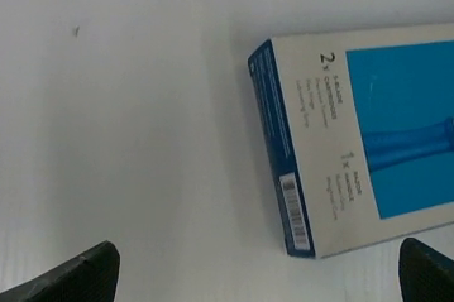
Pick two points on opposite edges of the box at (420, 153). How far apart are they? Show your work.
Real size ≈ 10.8 cm
Opposite edges: (395, 28), (435, 225)
Apparent size = sqrt((435 - 395)^2 + (225 - 28)^2) = 201 px
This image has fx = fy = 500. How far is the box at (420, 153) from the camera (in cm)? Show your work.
Depth = focal length * real size / apparent size = 500 * 10.8 / 201 = 26.9 cm
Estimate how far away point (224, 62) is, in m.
0.27
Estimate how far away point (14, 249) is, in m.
0.23
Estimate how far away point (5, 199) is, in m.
0.23
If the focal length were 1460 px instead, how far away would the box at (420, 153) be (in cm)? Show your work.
Depth = focal length * real size / apparent size = 1460 * 10.8 / 201 = 78.4 cm
